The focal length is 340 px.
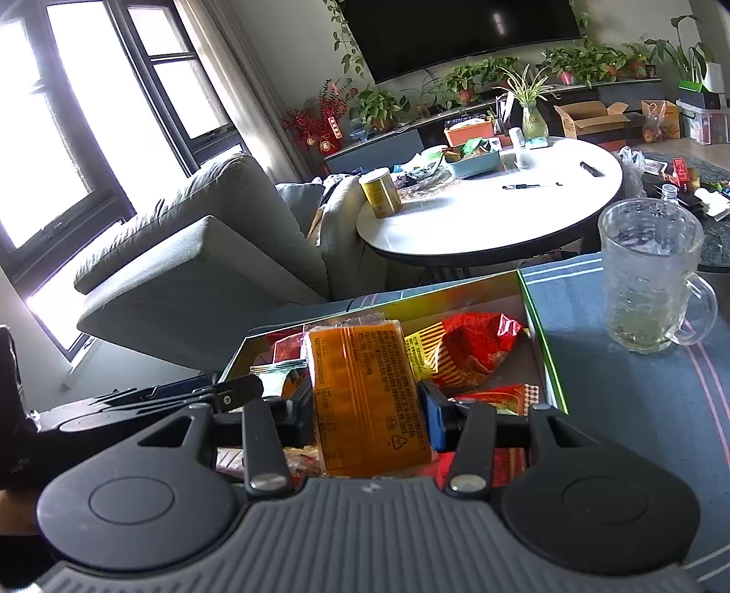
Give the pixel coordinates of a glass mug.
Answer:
(653, 283)

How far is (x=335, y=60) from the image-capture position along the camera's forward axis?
1.904 m

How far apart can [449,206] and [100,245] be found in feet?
2.713

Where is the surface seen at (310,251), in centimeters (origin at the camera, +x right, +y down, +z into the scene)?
(-12.0, -10.6, 68.4)

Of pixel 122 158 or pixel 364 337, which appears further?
pixel 122 158

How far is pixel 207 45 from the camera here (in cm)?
154.5

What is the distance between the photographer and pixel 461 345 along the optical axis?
0.225 meters

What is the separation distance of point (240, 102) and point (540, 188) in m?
1.977

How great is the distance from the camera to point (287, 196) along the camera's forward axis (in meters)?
0.769

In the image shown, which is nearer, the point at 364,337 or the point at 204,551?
the point at 204,551

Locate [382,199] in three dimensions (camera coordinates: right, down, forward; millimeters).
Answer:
(34, -270, 861)

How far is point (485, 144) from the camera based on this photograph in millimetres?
912

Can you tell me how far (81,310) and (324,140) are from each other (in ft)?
6.478

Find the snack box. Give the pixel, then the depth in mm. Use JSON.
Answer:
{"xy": [543, 347], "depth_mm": 188}

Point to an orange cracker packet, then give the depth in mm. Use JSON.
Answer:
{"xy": [365, 402], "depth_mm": 117}

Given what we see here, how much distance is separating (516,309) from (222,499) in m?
0.250

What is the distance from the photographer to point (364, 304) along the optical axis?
40.8cm

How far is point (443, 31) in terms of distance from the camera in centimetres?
167.7

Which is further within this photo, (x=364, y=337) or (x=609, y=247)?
(x=609, y=247)

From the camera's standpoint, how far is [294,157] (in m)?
2.154
